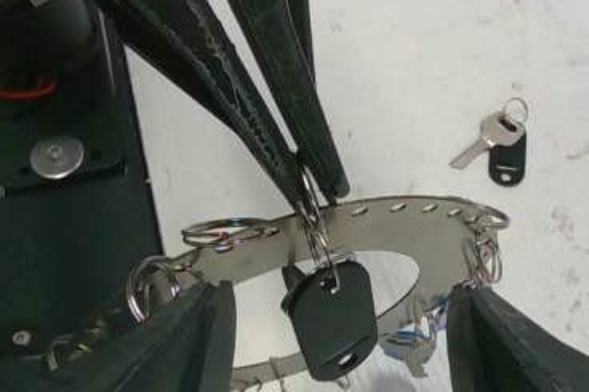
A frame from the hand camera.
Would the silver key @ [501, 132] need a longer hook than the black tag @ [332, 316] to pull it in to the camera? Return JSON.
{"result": "yes"}
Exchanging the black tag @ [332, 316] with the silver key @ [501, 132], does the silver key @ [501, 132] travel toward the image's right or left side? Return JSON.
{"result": "left"}
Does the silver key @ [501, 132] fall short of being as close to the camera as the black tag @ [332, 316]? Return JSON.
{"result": "yes"}
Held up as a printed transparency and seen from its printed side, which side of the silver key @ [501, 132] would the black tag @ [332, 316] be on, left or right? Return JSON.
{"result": "left"}
